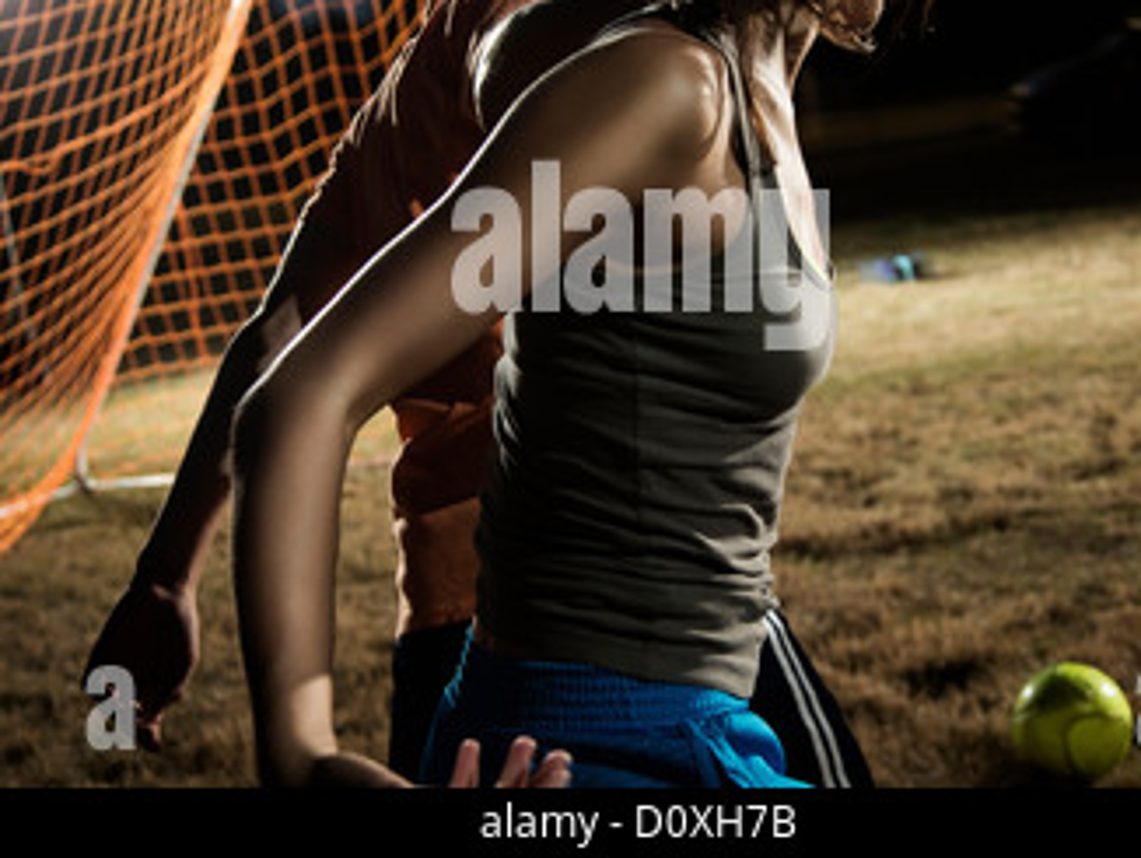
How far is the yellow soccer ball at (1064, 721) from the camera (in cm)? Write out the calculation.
Edge pixels: (1010, 721), (1132, 721)
Actual size: about 29.8 cm
Size in the image = 1132 - 1010 = 122 px
Focal length: about 1440 px
Depth = focal length * actual size / size in the image = 1440 * 29.8 / 122 = 351.7 cm
